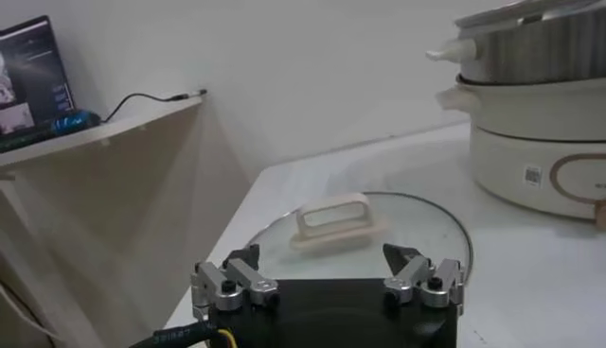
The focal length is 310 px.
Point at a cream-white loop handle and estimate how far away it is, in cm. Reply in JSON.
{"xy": [337, 226], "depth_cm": 37.1}
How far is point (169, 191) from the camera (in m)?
0.838
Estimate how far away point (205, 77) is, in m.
0.721
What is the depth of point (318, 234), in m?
0.374
